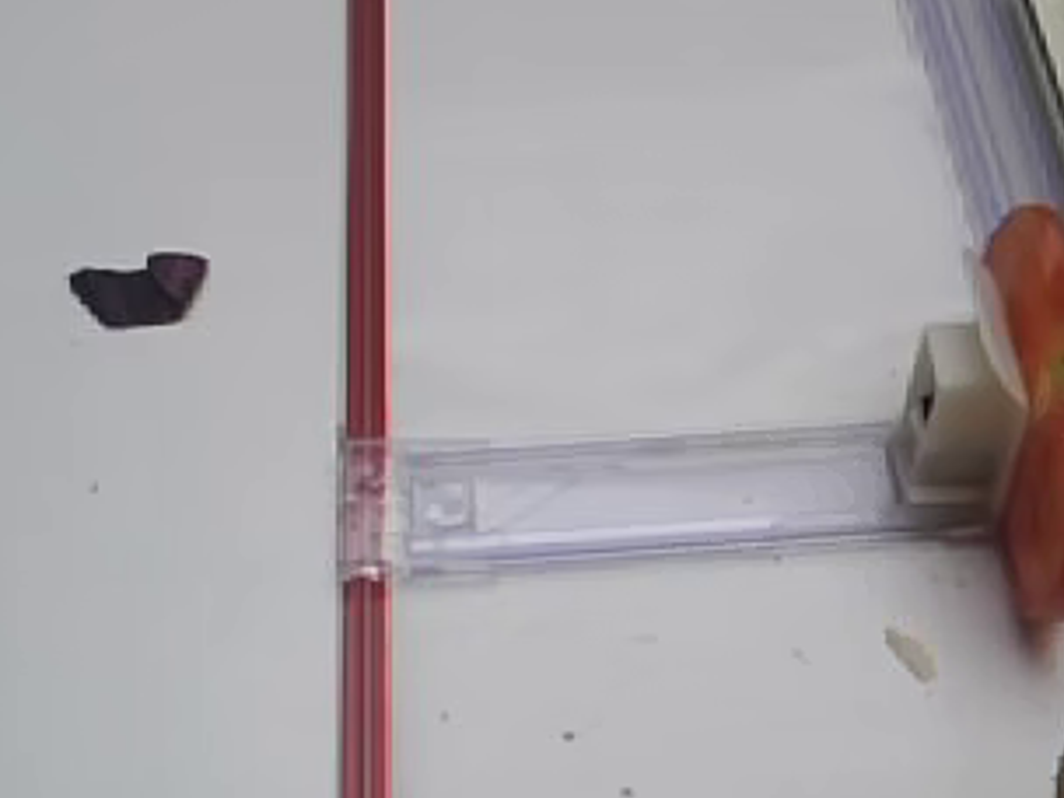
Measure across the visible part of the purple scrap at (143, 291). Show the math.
Real size ~ 3.0 cm
Edges: (79, 297), (204, 286)
Apparent size = sqrt((204 - 79)**2 + (297 - 286)**2) = 125 px
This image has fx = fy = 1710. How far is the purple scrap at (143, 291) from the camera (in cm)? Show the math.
Depth = focal length * real size / apparent size = 1710 * 3.0 / 125 = 41.0 cm
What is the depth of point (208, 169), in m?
0.43
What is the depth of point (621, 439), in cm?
39.0
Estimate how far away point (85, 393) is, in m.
0.40
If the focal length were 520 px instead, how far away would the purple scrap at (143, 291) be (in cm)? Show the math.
Depth = focal length * real size / apparent size = 520 * 3.0 / 125 = 12.5 cm
